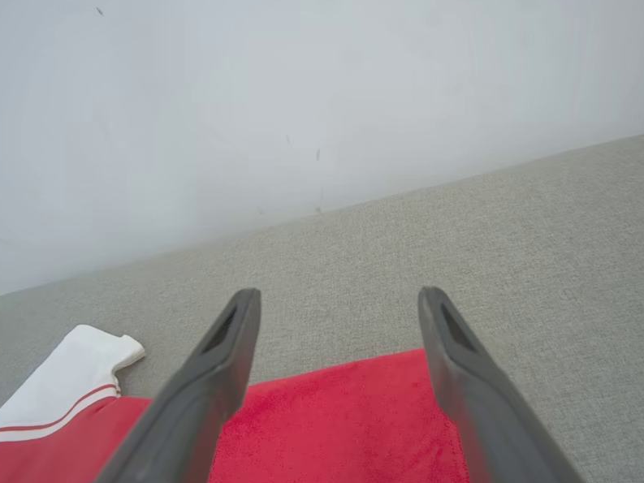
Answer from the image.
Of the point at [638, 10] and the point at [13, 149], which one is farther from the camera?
The point at [13, 149]
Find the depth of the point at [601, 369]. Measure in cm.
About 21.8 cm
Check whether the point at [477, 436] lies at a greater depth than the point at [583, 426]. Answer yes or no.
No
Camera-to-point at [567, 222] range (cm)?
About 31.9 cm
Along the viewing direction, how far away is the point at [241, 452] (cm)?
About 24.7 cm
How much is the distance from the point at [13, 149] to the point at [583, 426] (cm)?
About 73.6 cm
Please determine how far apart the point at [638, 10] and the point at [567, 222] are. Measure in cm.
About 33.2 cm
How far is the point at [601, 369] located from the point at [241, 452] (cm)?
About 22.3 cm
